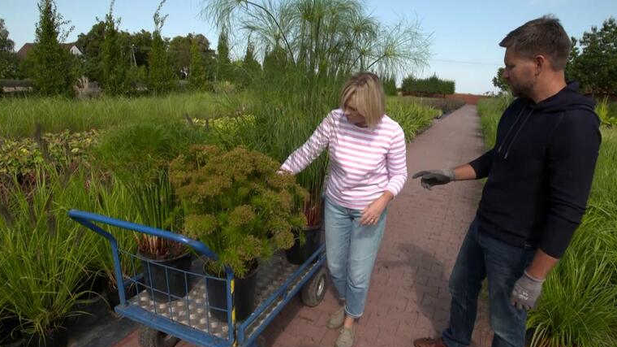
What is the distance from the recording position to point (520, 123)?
1.64 m

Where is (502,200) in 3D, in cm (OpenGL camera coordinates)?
(99, -14, -173)

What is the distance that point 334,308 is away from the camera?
9.48 ft

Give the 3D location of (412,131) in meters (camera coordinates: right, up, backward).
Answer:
(3.88, 1.56, -12.69)

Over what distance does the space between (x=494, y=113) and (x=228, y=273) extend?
15.7 m

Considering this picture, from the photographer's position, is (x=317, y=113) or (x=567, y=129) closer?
(x=567, y=129)

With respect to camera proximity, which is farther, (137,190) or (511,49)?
(137,190)

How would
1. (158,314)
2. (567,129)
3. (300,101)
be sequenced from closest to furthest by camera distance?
(567,129), (158,314), (300,101)

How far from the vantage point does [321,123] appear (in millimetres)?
2264

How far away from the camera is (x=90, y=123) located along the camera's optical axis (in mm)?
4721

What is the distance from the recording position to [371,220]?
1994 millimetres

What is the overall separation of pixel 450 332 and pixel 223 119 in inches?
110

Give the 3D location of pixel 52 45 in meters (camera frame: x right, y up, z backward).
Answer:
(-5.67, 2.82, -7.78)

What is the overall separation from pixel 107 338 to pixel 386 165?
225 centimetres

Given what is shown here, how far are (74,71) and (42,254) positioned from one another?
7.96 meters

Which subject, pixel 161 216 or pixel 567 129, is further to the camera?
pixel 161 216

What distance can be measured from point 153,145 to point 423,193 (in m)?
5.38

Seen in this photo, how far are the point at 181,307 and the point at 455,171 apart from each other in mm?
1917

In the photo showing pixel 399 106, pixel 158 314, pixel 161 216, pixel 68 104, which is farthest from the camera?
pixel 399 106

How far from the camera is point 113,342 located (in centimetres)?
236

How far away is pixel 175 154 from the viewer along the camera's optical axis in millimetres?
2335

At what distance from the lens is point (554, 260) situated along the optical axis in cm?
143

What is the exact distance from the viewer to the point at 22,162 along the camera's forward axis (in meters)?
3.32
